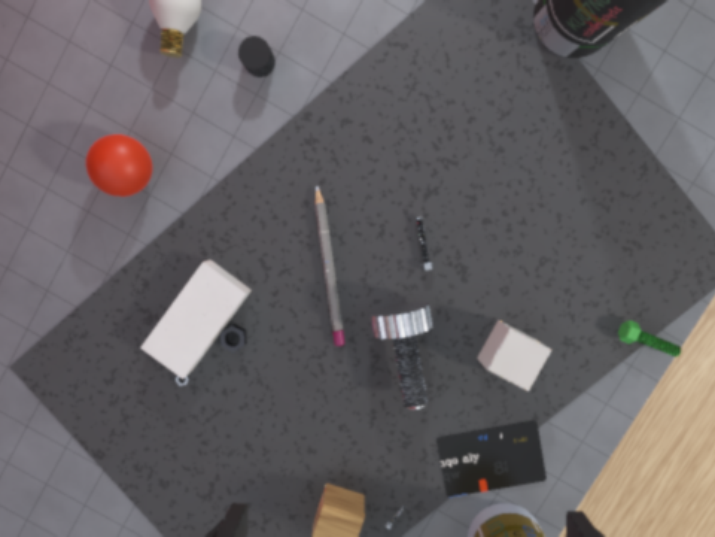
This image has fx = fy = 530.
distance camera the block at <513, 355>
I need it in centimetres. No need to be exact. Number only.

41

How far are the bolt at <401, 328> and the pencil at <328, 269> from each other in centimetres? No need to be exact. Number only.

8

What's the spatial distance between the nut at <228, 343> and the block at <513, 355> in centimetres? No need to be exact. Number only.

23

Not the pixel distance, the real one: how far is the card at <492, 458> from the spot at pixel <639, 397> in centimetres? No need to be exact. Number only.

13

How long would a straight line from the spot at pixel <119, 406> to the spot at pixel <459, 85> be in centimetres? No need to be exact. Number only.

39

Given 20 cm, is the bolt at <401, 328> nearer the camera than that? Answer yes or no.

no

